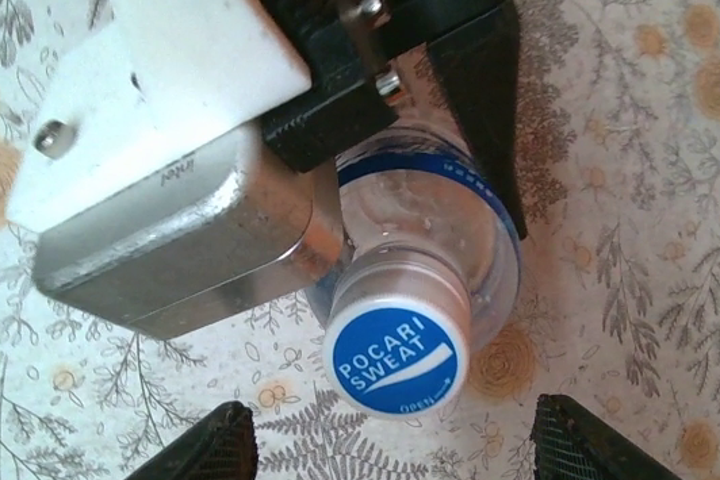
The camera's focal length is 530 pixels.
Quick check: width of the blue label at 397,361?
approx. 2.4 cm
Measure the blue label at 397,361 to the white bottle at 420,291, straight line.
approx. 1.4 cm
